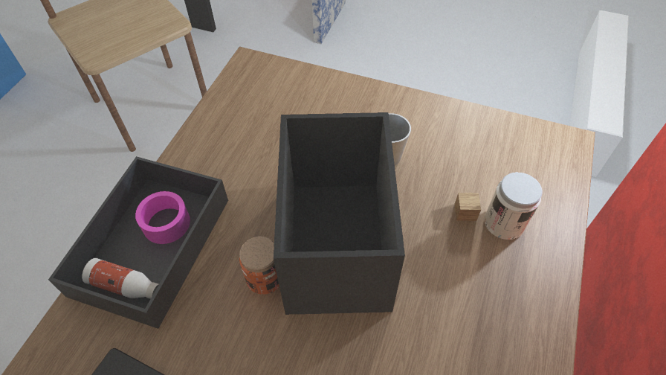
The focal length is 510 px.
Camera-to-spot at column 197, row 239 range? Answer in mm. Answer in JSON.
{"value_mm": 1007}
Camera-to-block at column 467, row 206 range? Answer in mm. Answer in JSON.
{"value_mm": 1045}
Camera-to-jar at column 513, row 205 range? Answer in mm. Answer in JSON.
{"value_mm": 957}
Camera-to-bottle at column 117, row 279 range? Answer in mm. Answer in JSON.
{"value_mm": 946}
Camera-to-spot at column 603, row 27 range? Answer in mm. Answer in JSON.
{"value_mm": 2288}
Camera-to-spot at column 368, row 178 range? Answer in mm. Answer in JSON.
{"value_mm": 1103}
